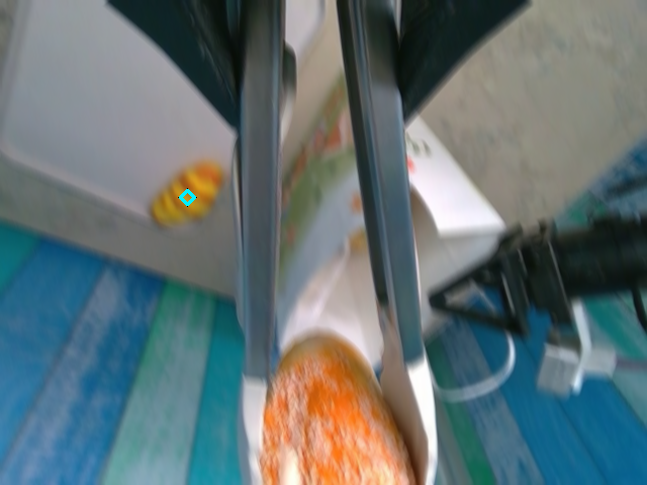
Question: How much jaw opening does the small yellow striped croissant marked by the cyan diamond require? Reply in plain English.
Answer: Around 6.1 cm, I'd say.

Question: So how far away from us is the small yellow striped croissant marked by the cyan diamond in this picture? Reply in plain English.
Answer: About 52.5 cm from the camera.

